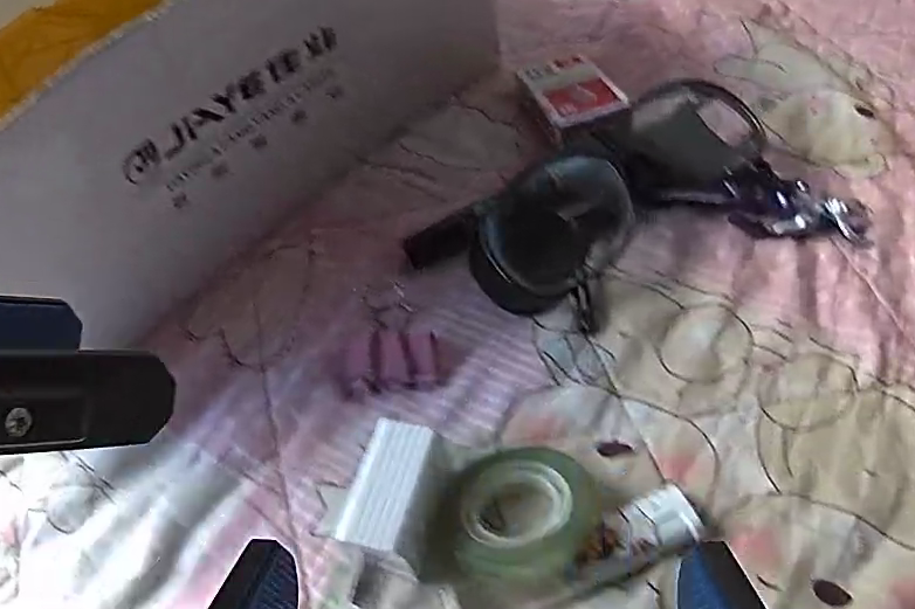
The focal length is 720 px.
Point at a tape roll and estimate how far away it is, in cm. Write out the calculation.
Pixel: (522, 509)
Edge pixels: (441, 514), (599, 514)
Size in pixels = 599 - 441 = 158 px
Physical size ≈ 4.8 cm
Distance = focal length × physical size / size in pixels = 720 × 4.8 / 158 = 21.9 cm
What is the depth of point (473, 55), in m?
0.352
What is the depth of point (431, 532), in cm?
21.8
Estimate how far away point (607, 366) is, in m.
0.255
